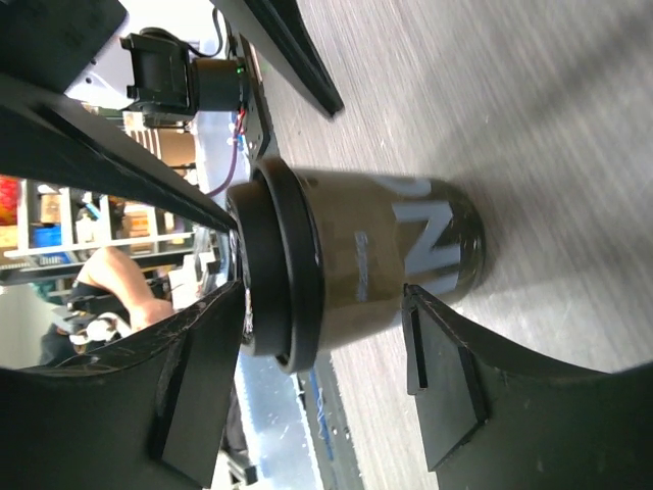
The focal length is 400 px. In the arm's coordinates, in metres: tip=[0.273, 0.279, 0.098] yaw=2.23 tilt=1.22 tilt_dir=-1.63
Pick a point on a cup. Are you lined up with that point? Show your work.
Cup: pixel (388, 250)
Spot straight below the gripper: (454, 272)
Gap right in the picture ~ 0.009 m (as if seen from straight overhead; perspective puts the point's pixel left of the landing spot)
Gap up in the picture ~ 0.016 m
Picture right, in the arm's axes = (cos(yaw), sin(yaw)) = (cos(2.23), sin(2.23)) = (-0.612, 0.790)
Picture up, in the arm's axes = (-sin(yaw), cos(yaw)) = (-0.790, -0.612)
Move = gap right * picture right + gap up * picture up = 0.009 * (-0.612, 0.790) + 0.016 * (-0.790, -0.612) = (-0.018, -0.003) m
Target = tip + move = (0.273, 0.279) + (-0.018, -0.003) = (0.255, 0.276) m
Distance to move = sqrt((-0.018)**2 + (-0.003)**2) = 0.018 m
Lined up (within 0.02 m)? 0.018 < 0.02, so yes
